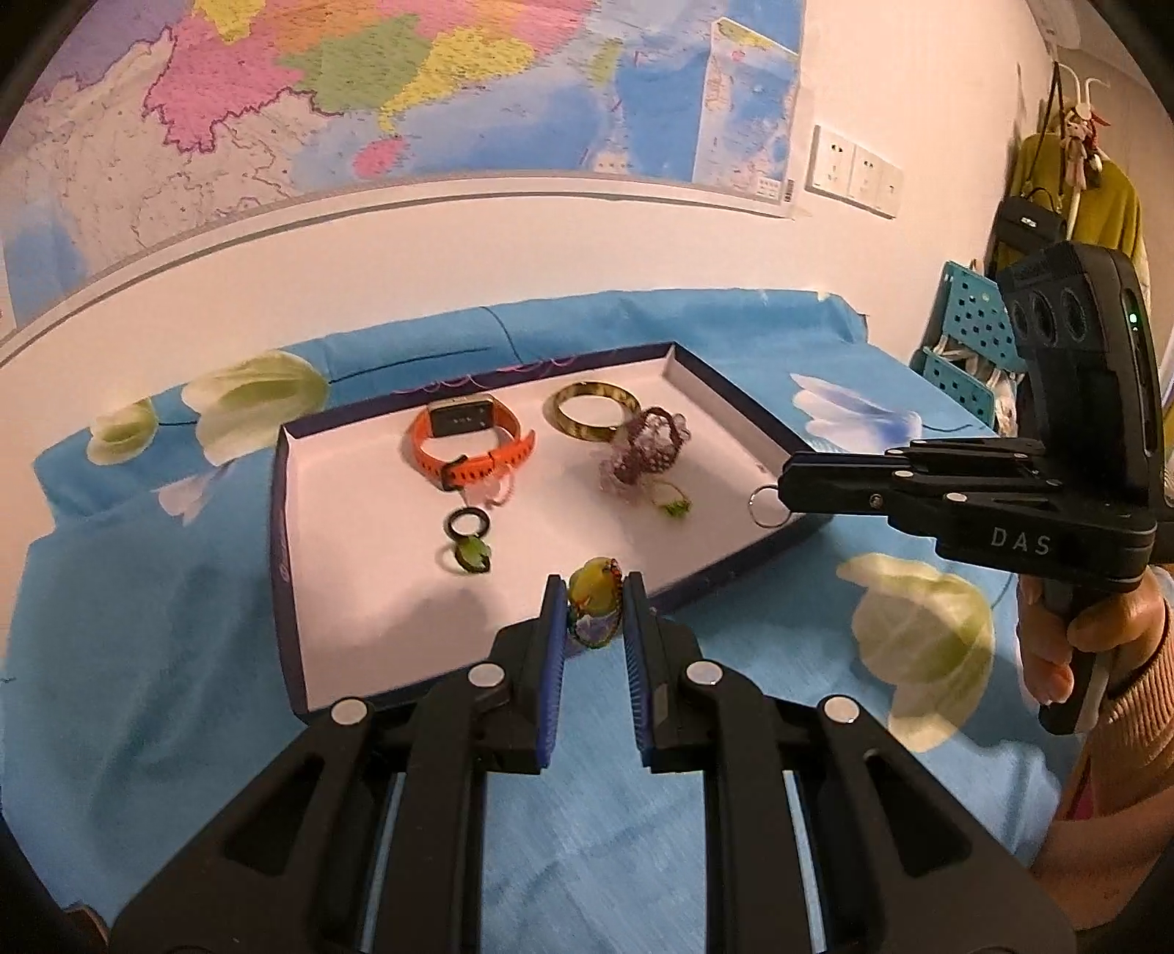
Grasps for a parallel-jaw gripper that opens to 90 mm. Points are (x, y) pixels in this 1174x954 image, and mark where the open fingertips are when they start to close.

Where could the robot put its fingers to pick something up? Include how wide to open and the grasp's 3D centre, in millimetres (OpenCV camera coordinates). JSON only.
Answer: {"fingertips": [[418, 487], [527, 420]], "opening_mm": 86, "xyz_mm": [-68, -13, 261]}

